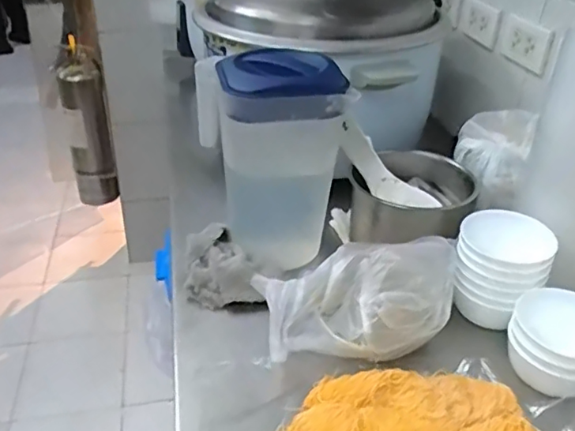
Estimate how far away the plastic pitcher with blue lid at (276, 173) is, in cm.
75.6
